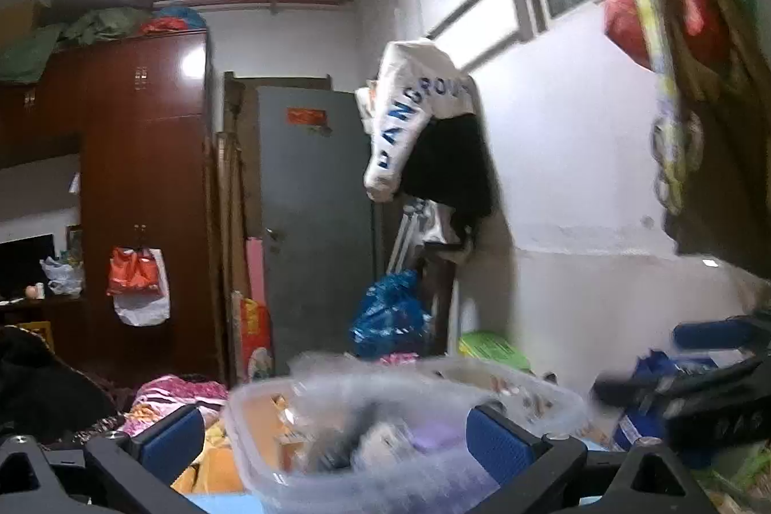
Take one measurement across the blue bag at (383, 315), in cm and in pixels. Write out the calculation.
True size ≈ 27.9 cm
Edge pixels: (356, 318), (423, 311)
Apparent size = √((423 - 356)² + (318 - 311)²) = 67 px
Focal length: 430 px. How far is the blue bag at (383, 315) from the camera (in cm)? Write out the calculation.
Distance = focal length · true size / apparent size = 430 · 27.9 / 67 = 179.1 cm
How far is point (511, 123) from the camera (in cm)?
119.7
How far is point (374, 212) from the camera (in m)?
2.755
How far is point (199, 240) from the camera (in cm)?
225.8
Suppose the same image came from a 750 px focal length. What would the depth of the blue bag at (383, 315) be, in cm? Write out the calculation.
Distance = focal length · true size / apparent size = 750 · 27.9 / 67 = 312.3 cm
